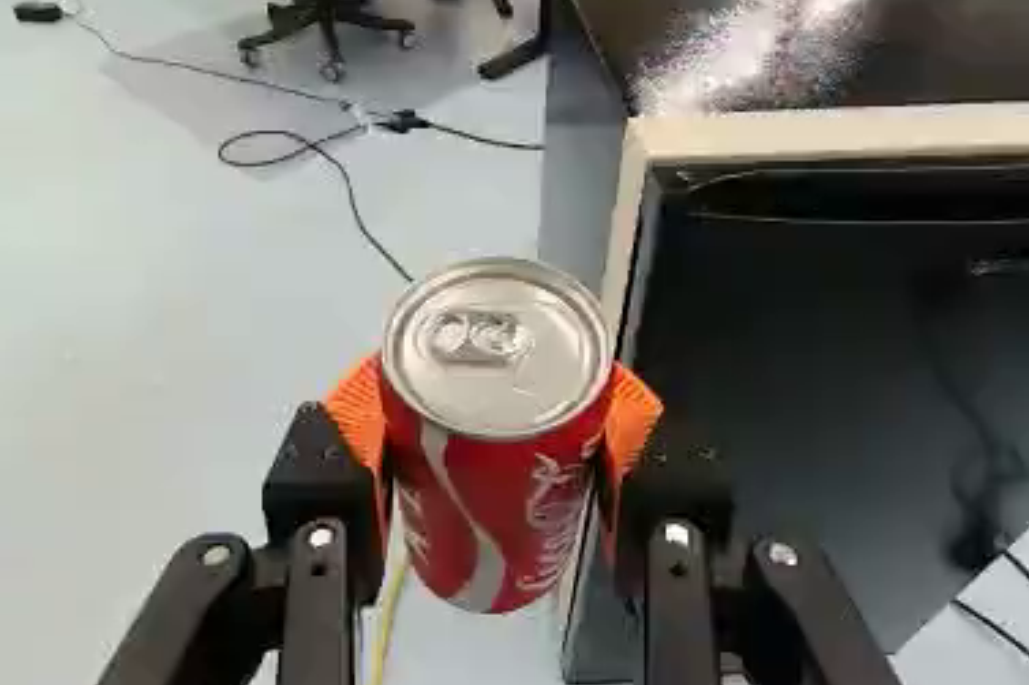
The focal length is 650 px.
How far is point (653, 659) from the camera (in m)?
0.10
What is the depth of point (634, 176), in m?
0.42
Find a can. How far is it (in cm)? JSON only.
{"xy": [498, 358], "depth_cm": 16.1}
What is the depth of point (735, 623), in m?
0.12
